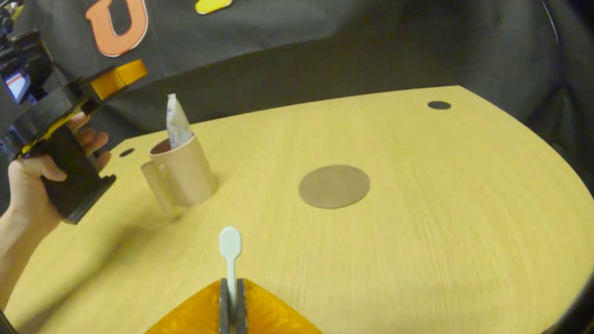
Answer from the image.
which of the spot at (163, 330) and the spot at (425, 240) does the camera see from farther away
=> the spot at (425, 240)
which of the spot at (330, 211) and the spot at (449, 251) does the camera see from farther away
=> the spot at (330, 211)
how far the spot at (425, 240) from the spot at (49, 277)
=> 53.9 cm
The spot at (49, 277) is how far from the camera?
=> 23.1 cm
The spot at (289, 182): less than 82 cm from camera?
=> yes
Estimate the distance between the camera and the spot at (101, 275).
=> 23.7 cm
